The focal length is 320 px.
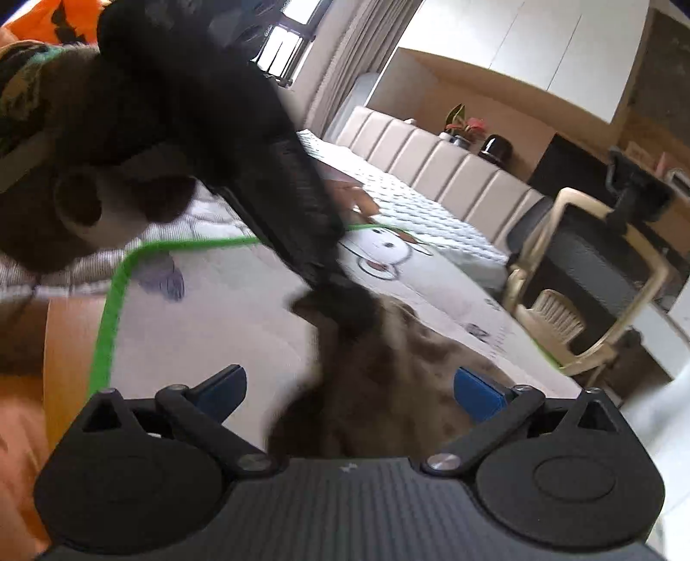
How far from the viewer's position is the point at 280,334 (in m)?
0.263

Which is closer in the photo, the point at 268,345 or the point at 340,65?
the point at 268,345

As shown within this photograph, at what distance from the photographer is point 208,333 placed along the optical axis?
0.733ft

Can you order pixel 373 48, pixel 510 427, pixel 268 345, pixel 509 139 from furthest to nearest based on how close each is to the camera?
1. pixel 373 48
2. pixel 509 139
3. pixel 268 345
4. pixel 510 427

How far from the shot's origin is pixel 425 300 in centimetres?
38.4

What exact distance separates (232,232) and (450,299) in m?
0.294

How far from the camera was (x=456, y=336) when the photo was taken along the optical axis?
13.71 inches

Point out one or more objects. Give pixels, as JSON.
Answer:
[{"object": "garment", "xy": [388, 389]}]

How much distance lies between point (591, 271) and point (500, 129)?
4.301 ft

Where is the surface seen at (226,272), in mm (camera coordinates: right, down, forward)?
(-116, -19, 295)

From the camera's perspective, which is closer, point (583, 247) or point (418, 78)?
point (583, 247)

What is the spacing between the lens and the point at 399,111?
2.039 m

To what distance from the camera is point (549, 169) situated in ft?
4.930

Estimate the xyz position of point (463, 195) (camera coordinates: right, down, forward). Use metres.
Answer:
(0.566, -0.470, 1.463)

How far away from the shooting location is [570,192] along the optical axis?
0.846 metres

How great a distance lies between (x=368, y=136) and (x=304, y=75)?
3.640 ft

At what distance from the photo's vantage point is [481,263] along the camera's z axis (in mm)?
874

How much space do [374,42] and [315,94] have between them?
29.19 inches
